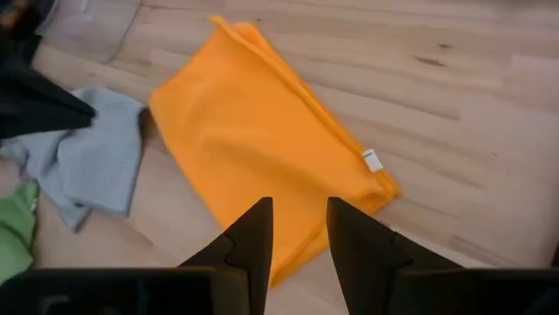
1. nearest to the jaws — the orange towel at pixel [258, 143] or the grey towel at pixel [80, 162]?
The orange towel
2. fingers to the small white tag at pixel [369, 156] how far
Around 19.1 centimetres
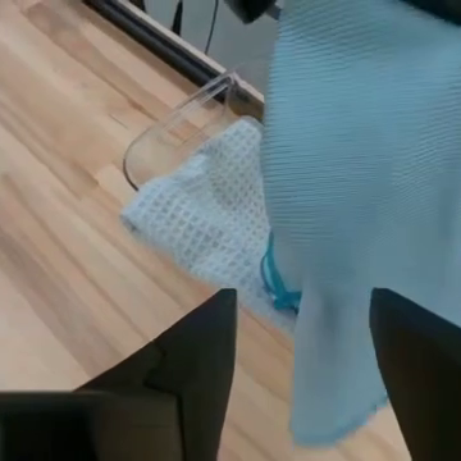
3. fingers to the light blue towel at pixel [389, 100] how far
Around 5.9 centimetres
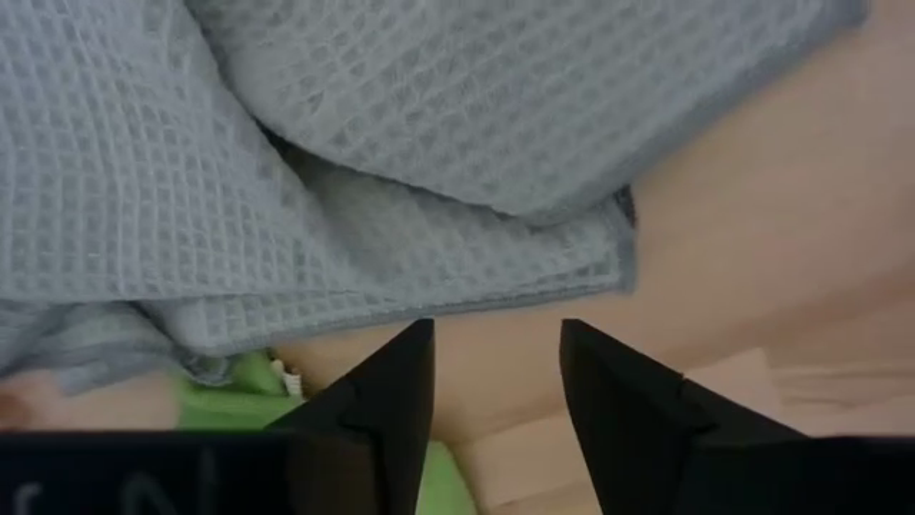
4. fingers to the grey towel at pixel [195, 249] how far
Around 11.7 centimetres
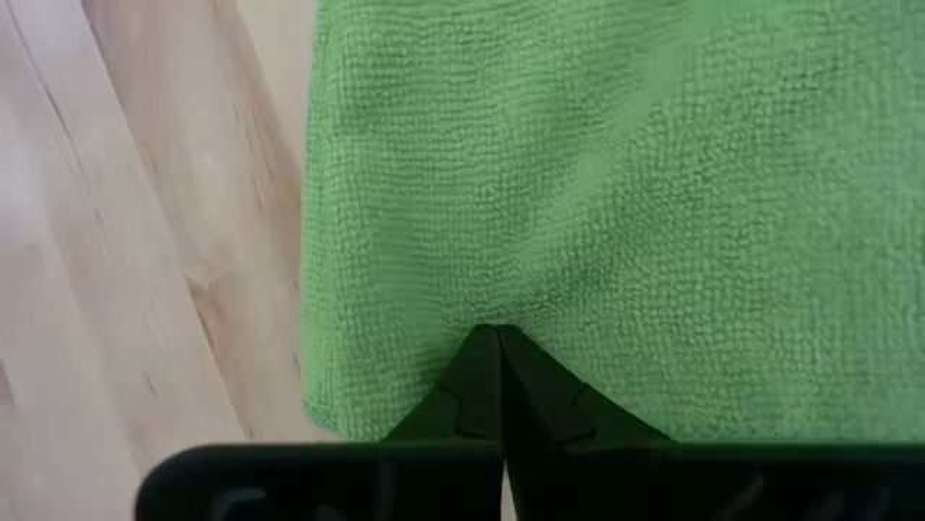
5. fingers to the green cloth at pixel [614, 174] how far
Around 4.5 centimetres
